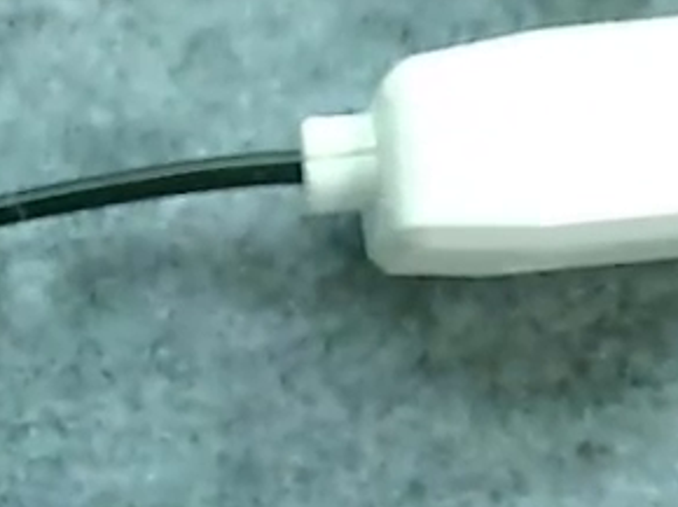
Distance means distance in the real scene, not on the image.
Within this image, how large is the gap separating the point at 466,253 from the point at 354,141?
16 mm

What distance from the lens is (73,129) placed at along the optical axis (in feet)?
0.40

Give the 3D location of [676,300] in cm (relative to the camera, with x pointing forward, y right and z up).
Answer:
(13.2, 4.0, -0.6)

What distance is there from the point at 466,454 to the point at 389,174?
0.127 feet

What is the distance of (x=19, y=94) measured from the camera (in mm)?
121

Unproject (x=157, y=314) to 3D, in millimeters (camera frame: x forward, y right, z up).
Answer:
(121, -21, -7)

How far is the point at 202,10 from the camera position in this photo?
0.13 metres

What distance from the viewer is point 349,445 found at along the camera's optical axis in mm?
123

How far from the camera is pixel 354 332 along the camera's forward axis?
0.12m

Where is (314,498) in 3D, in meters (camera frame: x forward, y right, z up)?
(0.122, -0.003, -0.029)

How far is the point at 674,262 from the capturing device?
0.434 ft

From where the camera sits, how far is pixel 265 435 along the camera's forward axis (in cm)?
12.2

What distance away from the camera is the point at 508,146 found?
0.10m

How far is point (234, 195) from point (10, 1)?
0.03 metres

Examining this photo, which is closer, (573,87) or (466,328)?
(573,87)

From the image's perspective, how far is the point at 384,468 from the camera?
0.406 ft

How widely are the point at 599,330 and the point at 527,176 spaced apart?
34 millimetres

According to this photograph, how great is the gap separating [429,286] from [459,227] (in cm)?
2.4

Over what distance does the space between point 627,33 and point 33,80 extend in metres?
0.06

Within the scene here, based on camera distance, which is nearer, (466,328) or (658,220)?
(658,220)
